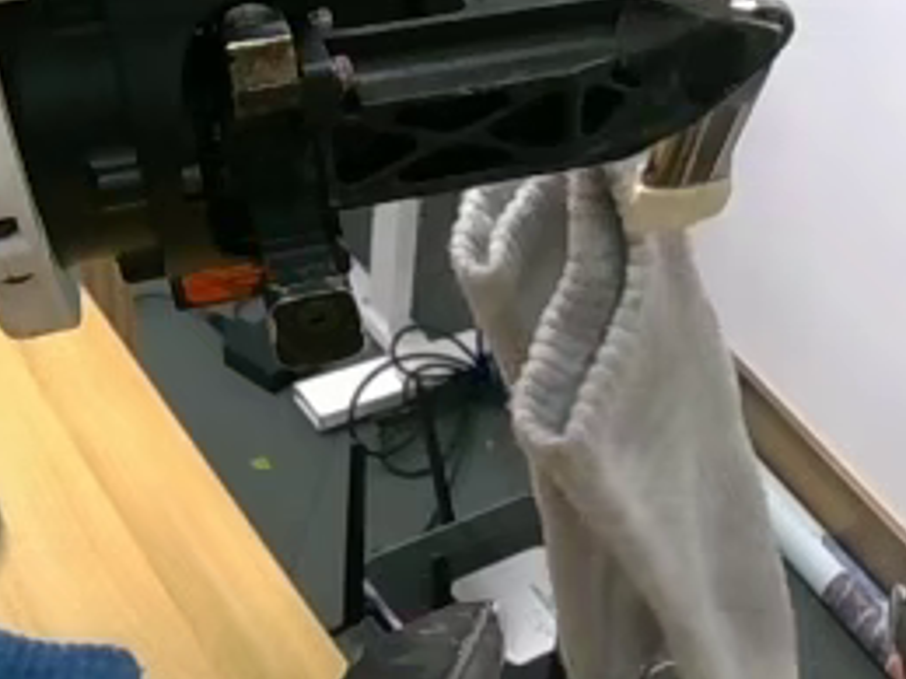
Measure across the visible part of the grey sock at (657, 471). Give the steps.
Physical size: about 5.4 cm
Endpoints: (536, 505), (749, 447)
Size in the image = sqrt((749 - 536)^2 + (505 - 447)^2) = 221 px
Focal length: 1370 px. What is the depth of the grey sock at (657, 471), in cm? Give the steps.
Depth = focal length * physical size / size in the image = 1370 * 5.4 / 221 = 33.5 cm
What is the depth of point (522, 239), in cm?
29.6
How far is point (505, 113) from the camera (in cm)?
20.6
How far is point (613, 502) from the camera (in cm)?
31.3
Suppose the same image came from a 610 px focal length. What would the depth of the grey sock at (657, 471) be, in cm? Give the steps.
Depth = focal length * physical size / size in the image = 610 * 5.4 / 221 = 14.9 cm
